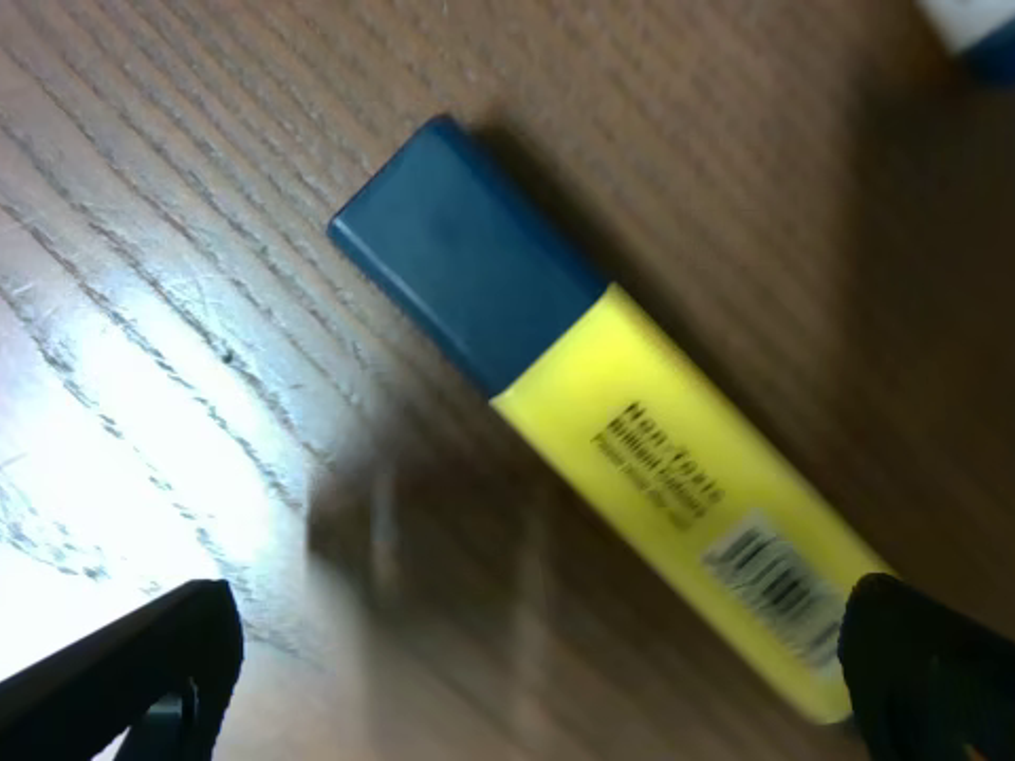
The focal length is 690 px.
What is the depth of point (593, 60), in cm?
10.6
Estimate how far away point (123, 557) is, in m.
0.114
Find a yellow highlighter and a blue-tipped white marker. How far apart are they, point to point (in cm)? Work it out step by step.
Yellow highlighter: at (542, 328), depth ~ 9.4 cm
Blue-tipped white marker: at (1011, 39), depth ~ 9.5 cm
Difference across the image ~ 7.7 cm
Depth difference = 9.5 - 9.4 = 0.1 cm
Straight-line distance = sqrt(difference across the image**2 + depth difference**2) = sqrt(7.7**2 + 0.1**2) = 7.7 cm
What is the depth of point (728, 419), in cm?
9.9
